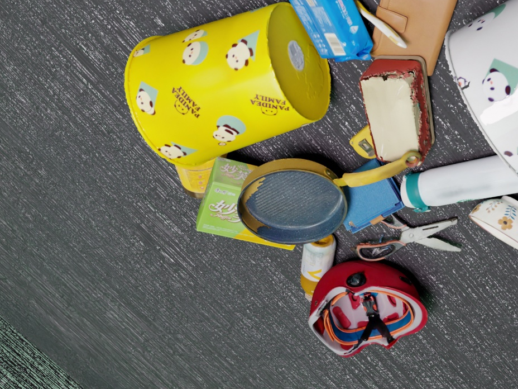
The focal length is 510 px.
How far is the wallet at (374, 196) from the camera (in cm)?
95.1
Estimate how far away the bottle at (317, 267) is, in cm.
111.4
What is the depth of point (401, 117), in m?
0.757
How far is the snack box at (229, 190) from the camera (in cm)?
101.7
